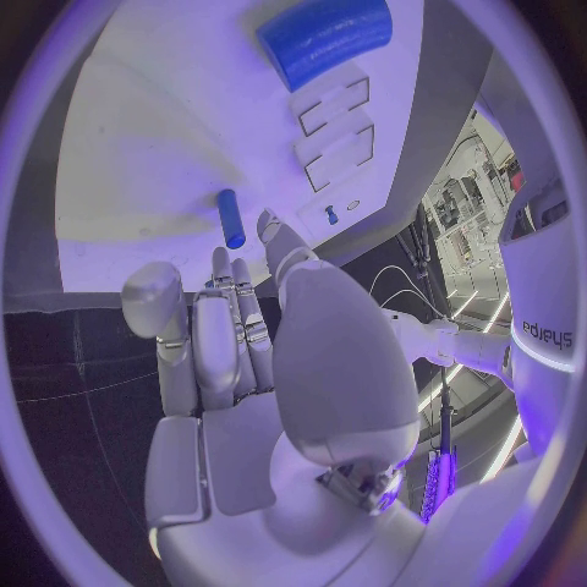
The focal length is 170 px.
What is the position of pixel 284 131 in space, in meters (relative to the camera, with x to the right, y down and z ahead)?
(-0.003, -0.098, 0.102)

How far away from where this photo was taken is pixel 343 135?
4.06 inches

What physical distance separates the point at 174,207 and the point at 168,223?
1.9cm

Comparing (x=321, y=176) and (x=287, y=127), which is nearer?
(x=287, y=127)

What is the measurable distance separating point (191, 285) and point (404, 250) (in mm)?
828

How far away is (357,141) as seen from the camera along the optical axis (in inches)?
4.25

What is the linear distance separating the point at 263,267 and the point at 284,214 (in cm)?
14.9

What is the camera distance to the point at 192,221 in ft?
0.466

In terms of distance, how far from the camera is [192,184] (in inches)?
4.20

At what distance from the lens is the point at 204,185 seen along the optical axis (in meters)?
0.115

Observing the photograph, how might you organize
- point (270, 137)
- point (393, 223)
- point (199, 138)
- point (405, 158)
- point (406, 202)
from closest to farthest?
point (199, 138)
point (270, 137)
point (405, 158)
point (406, 202)
point (393, 223)

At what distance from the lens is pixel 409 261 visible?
654 millimetres

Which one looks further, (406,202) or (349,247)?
(349,247)

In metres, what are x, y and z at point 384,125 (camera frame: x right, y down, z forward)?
(0.096, -0.134, 0.114)

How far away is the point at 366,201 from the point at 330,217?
0.094 meters

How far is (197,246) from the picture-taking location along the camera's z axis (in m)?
0.179

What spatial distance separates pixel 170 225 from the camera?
0.423 feet

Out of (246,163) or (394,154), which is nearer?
(246,163)

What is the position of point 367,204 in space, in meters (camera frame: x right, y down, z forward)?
(0.145, -0.128, 0.262)

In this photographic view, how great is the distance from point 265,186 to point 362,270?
70.1cm

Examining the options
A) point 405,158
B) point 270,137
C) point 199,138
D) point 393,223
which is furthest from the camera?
point 393,223

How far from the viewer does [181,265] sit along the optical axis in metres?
0.195

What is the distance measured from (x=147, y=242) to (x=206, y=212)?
0.068m
